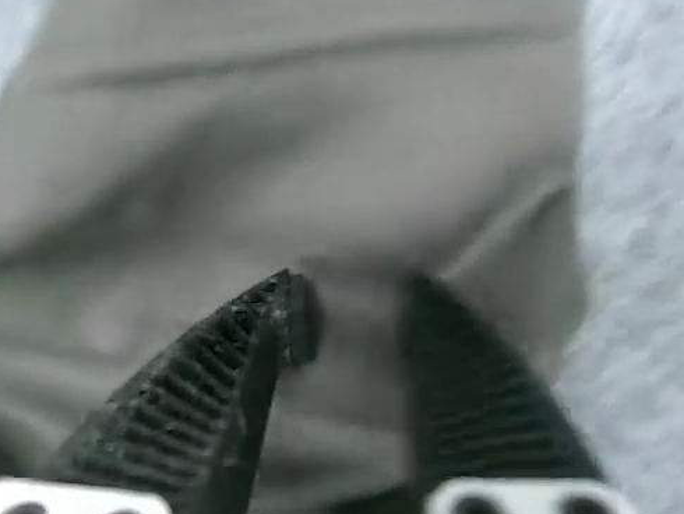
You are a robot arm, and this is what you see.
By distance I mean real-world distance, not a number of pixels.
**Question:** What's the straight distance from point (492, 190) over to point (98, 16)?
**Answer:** 8.1 centimeters

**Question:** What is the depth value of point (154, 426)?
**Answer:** 9.1 centimeters

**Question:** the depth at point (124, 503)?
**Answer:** 7.4 centimeters

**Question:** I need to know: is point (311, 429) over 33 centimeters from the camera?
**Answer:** No

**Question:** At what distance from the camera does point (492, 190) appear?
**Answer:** 12.6 centimeters

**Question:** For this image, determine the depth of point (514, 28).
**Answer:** 11.6 centimeters

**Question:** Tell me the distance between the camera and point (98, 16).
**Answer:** 11.0 centimeters

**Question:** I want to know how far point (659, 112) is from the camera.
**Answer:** 12.3 centimeters

